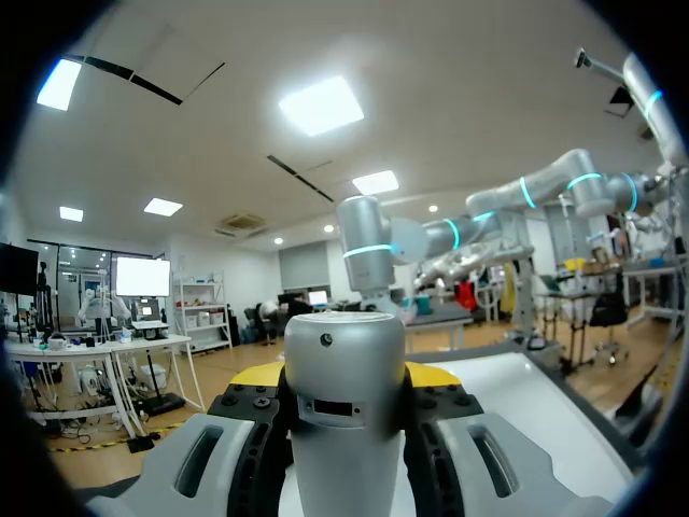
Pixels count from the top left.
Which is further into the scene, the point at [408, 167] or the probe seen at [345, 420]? point at [408, 167]
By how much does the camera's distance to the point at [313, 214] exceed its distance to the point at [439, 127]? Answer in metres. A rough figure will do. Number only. 2.3
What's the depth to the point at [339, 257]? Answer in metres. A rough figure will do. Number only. 5.4
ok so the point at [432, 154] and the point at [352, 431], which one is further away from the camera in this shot point at [432, 154]
